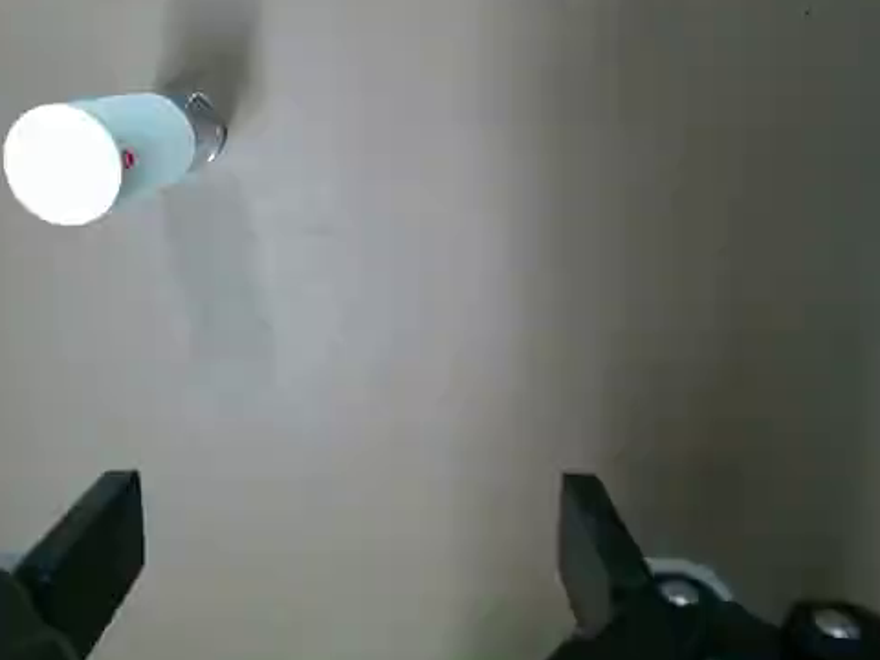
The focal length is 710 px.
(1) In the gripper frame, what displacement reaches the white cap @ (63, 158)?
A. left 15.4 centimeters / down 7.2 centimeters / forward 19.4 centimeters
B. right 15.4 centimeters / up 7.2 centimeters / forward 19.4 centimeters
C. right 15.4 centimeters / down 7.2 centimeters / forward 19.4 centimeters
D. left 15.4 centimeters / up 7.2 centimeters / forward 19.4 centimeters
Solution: D
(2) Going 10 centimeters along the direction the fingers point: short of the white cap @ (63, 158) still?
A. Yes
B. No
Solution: A
